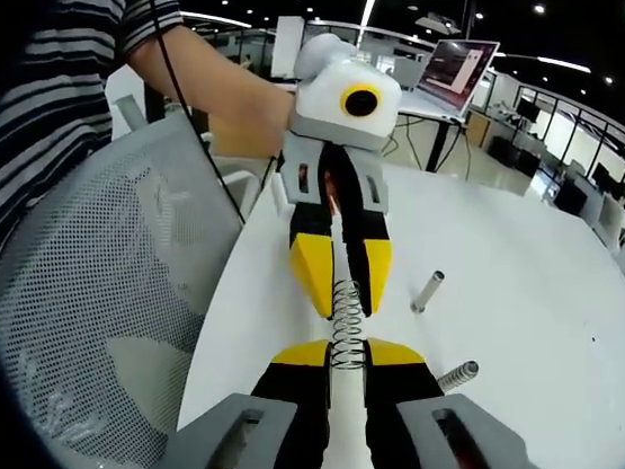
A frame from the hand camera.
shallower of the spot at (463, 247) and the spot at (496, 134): the spot at (463, 247)
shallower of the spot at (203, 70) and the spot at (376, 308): the spot at (376, 308)
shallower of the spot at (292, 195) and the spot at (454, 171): the spot at (292, 195)
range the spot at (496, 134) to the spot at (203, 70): 207 in
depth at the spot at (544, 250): 13 in
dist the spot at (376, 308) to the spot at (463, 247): 11 in
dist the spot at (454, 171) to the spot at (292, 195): 123 in
